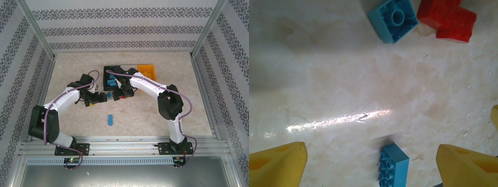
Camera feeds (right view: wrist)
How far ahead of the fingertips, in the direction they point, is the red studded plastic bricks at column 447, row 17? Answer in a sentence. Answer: Counting only the direction the gripper points, the red studded plastic bricks at column 447, row 17 is ahead of the jaw tips by 10.5 cm.
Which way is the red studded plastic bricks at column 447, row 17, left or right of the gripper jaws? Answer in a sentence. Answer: To line up with the red studded plastic bricks at column 447, row 17, the gripper must shift right.
